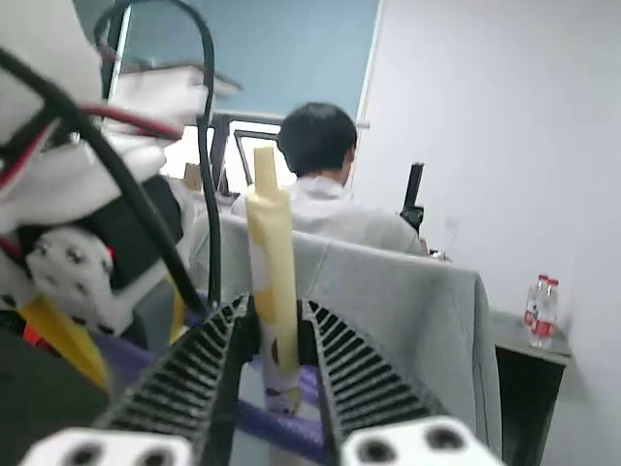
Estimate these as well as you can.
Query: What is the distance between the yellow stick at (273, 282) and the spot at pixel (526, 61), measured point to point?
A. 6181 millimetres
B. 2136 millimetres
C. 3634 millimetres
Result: B. 2136 millimetres
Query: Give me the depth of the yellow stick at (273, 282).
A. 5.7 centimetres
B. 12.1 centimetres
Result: B. 12.1 centimetres
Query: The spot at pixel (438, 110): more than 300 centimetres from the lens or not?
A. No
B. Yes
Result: A. No
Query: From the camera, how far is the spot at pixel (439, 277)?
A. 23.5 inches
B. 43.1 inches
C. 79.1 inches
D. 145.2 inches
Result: A. 23.5 inches
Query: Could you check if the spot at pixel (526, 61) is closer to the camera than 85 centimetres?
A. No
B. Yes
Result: A. No
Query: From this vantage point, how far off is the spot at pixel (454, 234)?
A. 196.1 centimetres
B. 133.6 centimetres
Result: A. 196.1 centimetres
